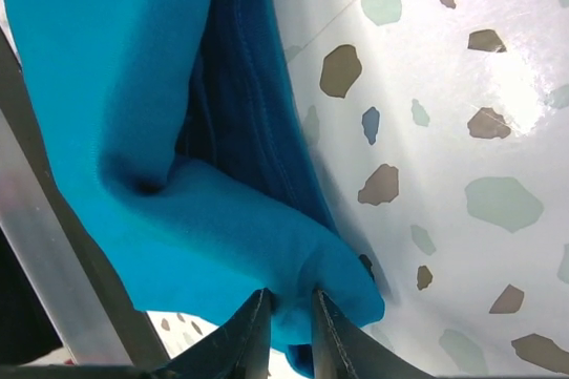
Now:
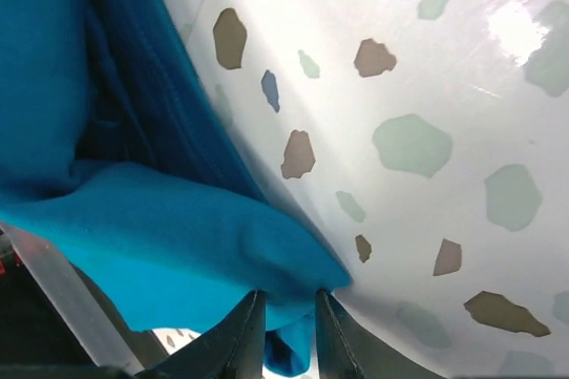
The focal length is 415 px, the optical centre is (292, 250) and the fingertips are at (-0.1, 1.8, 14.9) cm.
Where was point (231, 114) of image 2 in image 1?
[318, 135]
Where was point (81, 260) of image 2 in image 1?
[106, 237]
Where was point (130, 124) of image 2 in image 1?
[203, 121]
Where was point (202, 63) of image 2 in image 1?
[301, 83]
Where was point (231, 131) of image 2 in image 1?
[313, 150]
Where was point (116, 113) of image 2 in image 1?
[191, 108]
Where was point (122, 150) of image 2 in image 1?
[185, 142]
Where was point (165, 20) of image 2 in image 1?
[274, 37]
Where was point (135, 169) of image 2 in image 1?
[209, 170]
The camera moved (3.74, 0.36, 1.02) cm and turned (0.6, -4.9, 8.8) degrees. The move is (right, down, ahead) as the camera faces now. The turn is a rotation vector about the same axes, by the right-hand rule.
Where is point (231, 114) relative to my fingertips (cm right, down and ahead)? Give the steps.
Match in image 1: (318, 135)
Lens distortion: small
Without the rotation = (318, 135) rotated by (-0.6, 4.9, -8.8) degrees = (336, 133)
Disparity in x = 336 - 231 = 105 px
Pixels from centre = 336 - 292 = 44 px
Depth = (focal length * move right - pixels from centre * move ahead) / disparity = (415 * 3.74 - 44 * 1.02) / 105 = (1552.1 - 44.88) / 105 = 1507.22 / 105 = 14.4 cm
Right of the camera = (x - centre x) * depth / focal length = (231 - 292) * 14.4 / 415 = -2.1 cm
Down from the camera = (y - centre y) * depth / focal length = (114 - 250) * 14.4 / 415 = -4.7 cm
From the fingertips = (right, down, depth) - fingertips = (-2.1, -4.7, 14.4) - (-0.1, 1.8, 14.9) = (-2.0, -6.5, -0.5) cm
Between the fingers? no
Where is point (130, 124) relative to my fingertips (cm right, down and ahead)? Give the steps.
Match in image 1: (203, 121)
Lens distortion: small
Without the rotation = (203, 121) rotated by (-0.6, 4.9, -8.8) degrees = (222, 140)
Disparity in x = 222 - 130 = 92 px
Pixels from centre = 222 - 292 = -70 px
Depth = (focal length * move right - pixels from centre * move ahead) / disparity = (415 * 3.74 - (-70) * 1.02) / 92 = (1552.1 - (-71.4)) / 92 = 1623.5 / 92 = 17.6 cm
Right of the camera = (x - centre x) * depth / focal length = (130 - 292) * 17.6 / 415 = -6.9 cm
Down from the camera = (y - centre y) * depth / focal length = (124 - 250) * 17.6 / 415 = -5.3 cm
From the fingertips = (right, down, depth) - fingertips = (-6.9, -5.3, 17.6) - (-0.1, 1.8, 14.9) = (-6.8, -7.1, 2.7) cm
Between the fingers? no
